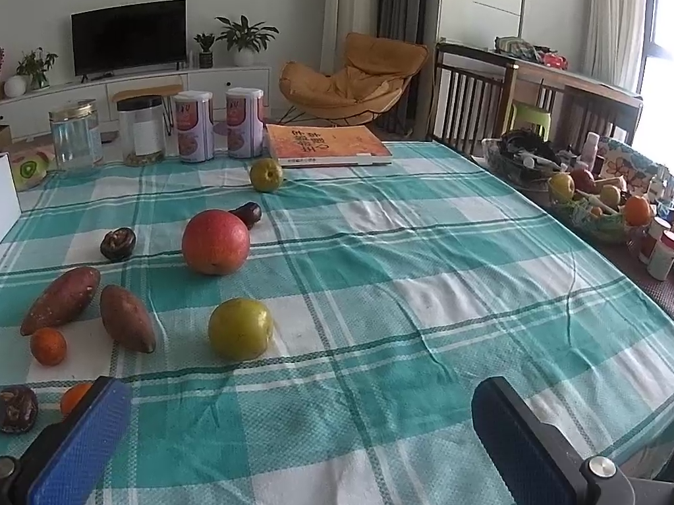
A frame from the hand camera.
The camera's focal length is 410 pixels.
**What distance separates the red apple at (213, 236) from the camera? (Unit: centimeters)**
about 36.8 centimeters

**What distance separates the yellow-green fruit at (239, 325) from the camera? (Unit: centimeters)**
about 29.1 centimeters

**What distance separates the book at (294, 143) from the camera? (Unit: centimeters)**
about 68.2 centimeters

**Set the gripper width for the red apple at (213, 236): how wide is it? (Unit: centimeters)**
about 6.5 centimeters

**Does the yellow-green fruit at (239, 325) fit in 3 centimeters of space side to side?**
no

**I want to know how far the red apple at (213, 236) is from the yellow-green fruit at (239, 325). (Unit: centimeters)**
about 11.0 centimeters

